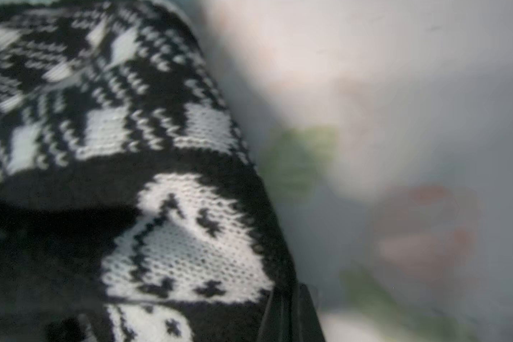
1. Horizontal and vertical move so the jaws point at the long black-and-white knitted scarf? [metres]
Left 0.06 m; up 0.05 m.
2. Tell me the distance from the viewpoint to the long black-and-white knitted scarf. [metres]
About 0.09 m.
